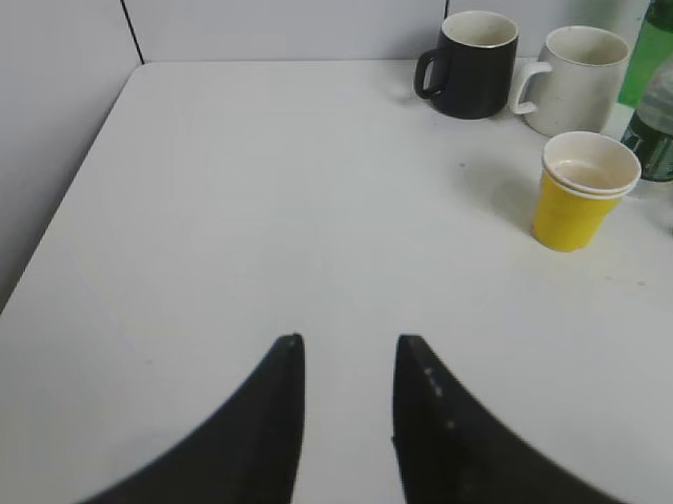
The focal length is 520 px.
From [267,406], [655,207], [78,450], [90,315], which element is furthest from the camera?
[655,207]

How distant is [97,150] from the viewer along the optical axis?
551 millimetres

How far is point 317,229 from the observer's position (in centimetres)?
47.2

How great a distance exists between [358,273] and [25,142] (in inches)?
14.22

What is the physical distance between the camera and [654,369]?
0.38 metres

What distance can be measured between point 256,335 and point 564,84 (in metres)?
0.39

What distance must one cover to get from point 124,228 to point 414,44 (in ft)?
1.39

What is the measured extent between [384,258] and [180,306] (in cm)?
17.3

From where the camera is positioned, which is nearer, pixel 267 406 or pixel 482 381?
pixel 267 406

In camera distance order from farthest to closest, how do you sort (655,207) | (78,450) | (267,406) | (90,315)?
1. (655,207)
2. (90,315)
3. (78,450)
4. (267,406)

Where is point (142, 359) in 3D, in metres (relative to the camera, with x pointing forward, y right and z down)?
(0.384, -0.143, 0.093)

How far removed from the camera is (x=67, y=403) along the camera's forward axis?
361mm

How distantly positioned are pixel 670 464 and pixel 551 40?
0.41m

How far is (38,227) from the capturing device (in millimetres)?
549

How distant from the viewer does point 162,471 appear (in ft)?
0.22

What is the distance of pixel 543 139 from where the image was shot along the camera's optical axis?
561 mm

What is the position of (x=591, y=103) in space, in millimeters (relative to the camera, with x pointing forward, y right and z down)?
(525, 256, -132)

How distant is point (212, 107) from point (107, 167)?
0.461 feet

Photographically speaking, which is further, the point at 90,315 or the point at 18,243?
the point at 18,243

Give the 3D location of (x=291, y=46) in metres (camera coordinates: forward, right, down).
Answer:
(0.663, -0.057, -0.240)

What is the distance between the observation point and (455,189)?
507 mm

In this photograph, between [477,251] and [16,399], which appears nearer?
[16,399]

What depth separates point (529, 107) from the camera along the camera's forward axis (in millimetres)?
556
